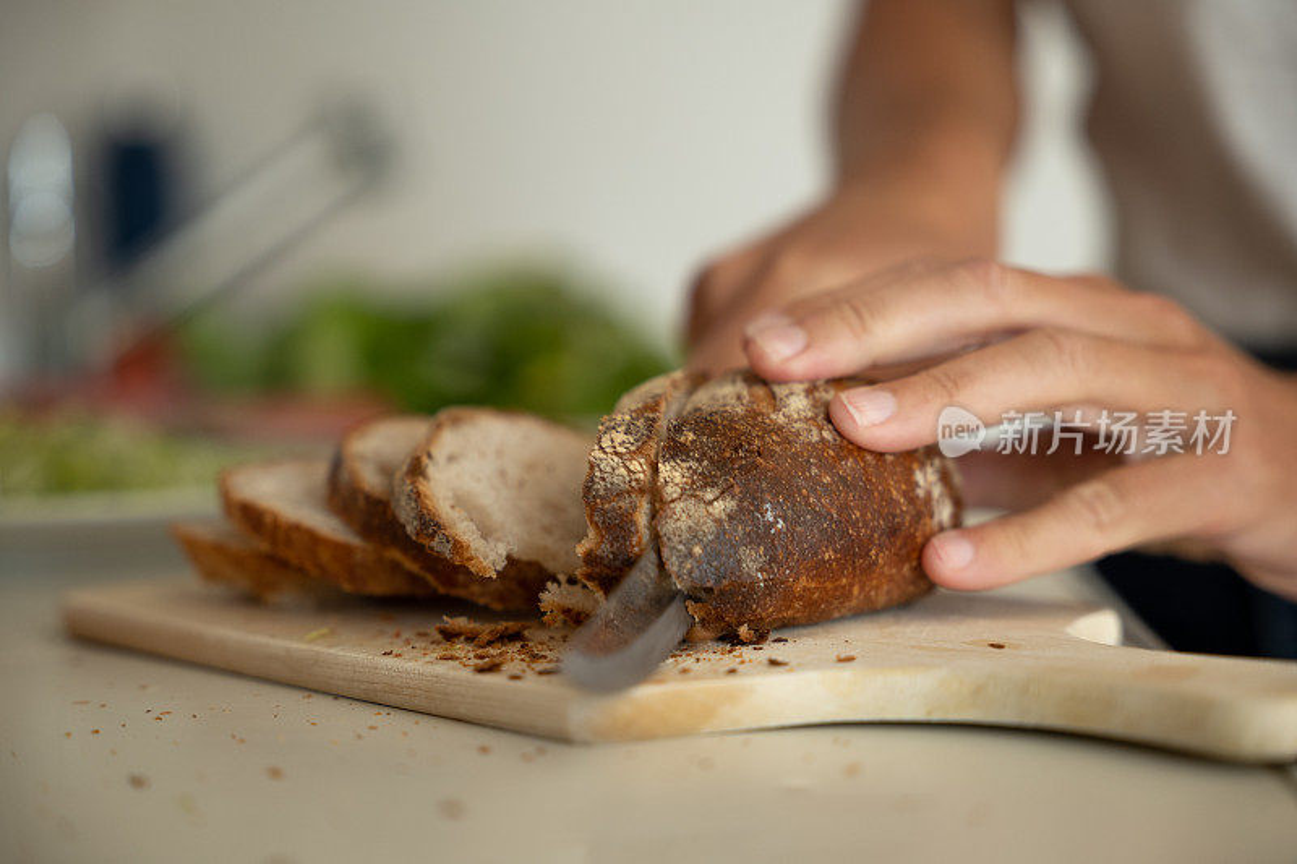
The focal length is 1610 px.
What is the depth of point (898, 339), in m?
0.51
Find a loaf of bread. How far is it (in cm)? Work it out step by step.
Pixel: (599, 508)
Edges: (177, 534), (955, 501)
Apparent size = √((955 - 177)² + (534 - 501)²) = 779 px
Real size ≈ 23.7 cm
Distance from the camera = focal length · real size / apparent size = 1610 · 23.7 / 779 = 49.0 cm
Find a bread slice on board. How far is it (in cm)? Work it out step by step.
Pixel: (388, 532)
Edges: (341, 443), (508, 610)
Apparent size = √((508 - 341)² + (610 - 443)²) = 236 px
Real size ≈ 7.6 cm
Distance from the camera = focal length · real size / apparent size = 1610 · 7.6 / 236 = 51.8 cm
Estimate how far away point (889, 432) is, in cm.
49.0
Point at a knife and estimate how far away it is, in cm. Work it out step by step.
Pixel: (629, 629)
Edges: (582, 686), (670, 579)
Apparent size = √((670 - 582)² + (686 - 579)²) = 139 px
Real size ≈ 3.8 cm
Distance from the camera = focal length · real size / apparent size = 1610 · 3.8 / 139 = 44.0 cm
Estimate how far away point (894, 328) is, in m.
0.51
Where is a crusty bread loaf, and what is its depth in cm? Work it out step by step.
Pixel: (757, 504)
Edges: (586, 485), (952, 524)
Apparent size = √((952 - 586)² + (524 - 485)²) = 368 px
Real size ≈ 10.7 cm
Distance from the camera = focal length · real size / apparent size = 1610 · 10.7 / 368 = 46.8 cm
